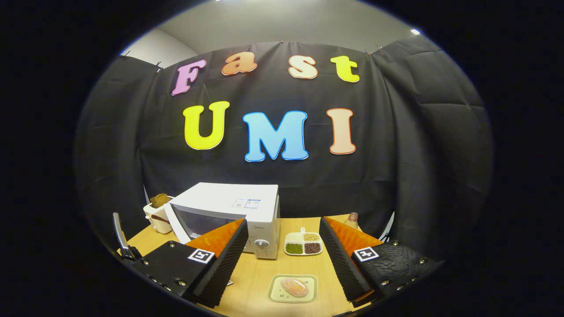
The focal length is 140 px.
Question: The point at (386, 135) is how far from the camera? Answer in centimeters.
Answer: 69.0 centimeters from the camera.

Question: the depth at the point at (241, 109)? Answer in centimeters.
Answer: Approximately 72.5 centimeters.

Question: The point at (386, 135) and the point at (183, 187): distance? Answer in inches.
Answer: Around 53.4 inches, point to point.

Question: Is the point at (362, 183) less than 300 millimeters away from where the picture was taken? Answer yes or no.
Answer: no

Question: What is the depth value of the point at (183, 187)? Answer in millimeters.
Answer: Its depth is about 742 millimeters.

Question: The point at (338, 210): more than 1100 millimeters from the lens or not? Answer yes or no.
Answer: no

